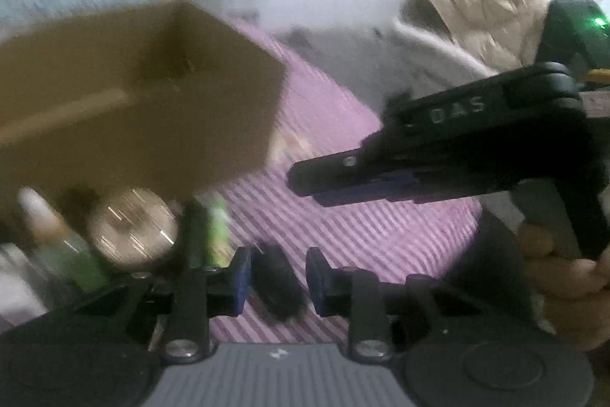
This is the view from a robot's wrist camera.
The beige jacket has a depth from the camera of 0.616 m.
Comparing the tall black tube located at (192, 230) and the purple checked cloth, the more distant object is the purple checked cloth.
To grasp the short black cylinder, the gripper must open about 0.036 m.
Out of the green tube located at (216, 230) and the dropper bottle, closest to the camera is the dropper bottle.
